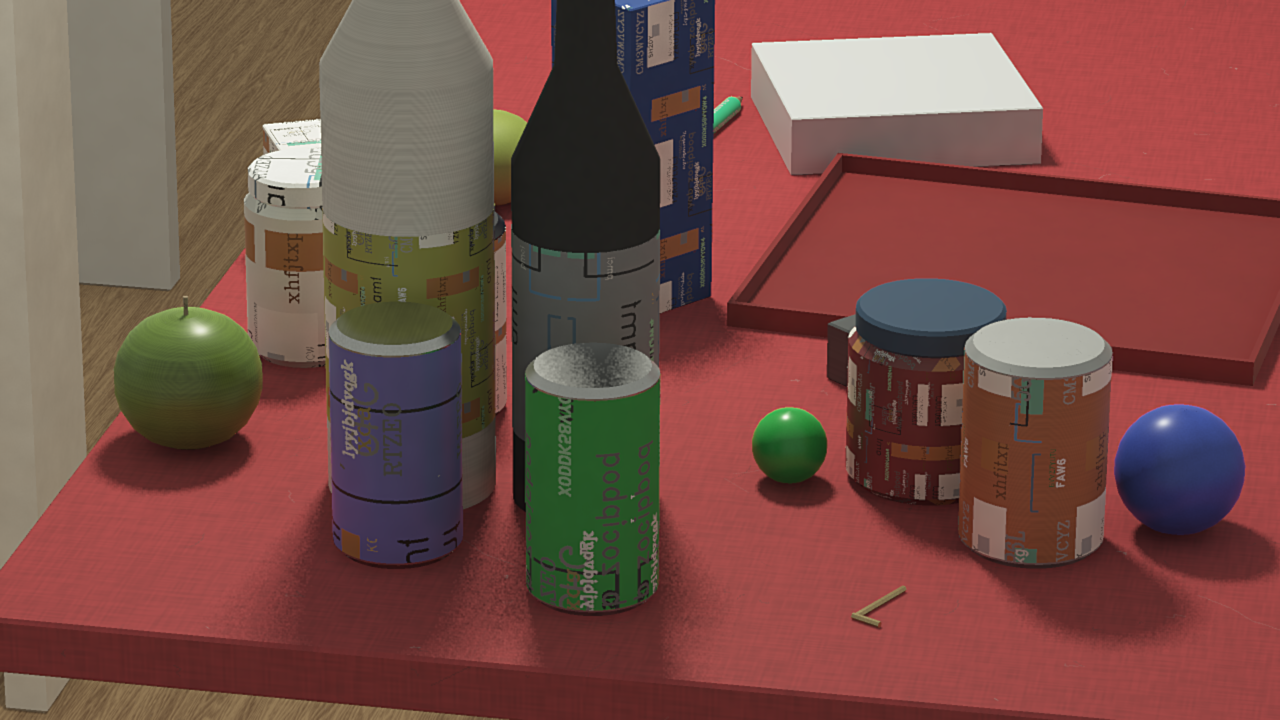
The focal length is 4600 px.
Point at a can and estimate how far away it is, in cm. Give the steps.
Location: (592, 478)
Edge pixels: (592, 343), (592, 615)
Size in pixels = 615 - 343 = 272 px
Actual size ≈ 13.4 cm
Distance from the camera = focal length × actual size / size in pixels = 4600 × 13.4 / 272 = 226.6 cm
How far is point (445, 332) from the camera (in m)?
2.29
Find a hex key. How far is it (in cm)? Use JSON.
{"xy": [874, 606], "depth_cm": 227.7}
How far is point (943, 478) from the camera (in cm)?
238.2
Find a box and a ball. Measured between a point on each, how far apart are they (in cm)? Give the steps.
Box: pixel (896, 101), depth ≈ 286.7 cm
Ball: pixel (789, 445), depth ≈ 239.6 cm
Gap across the image ≈ 22.1 cm
Depth gap = 286.7 - 239.6 = 47.1 cm
Total distance = √(gap across the image² + depth gap²) = √(22.1² + 47.1²) = 52.0 cm
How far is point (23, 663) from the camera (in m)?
2.27
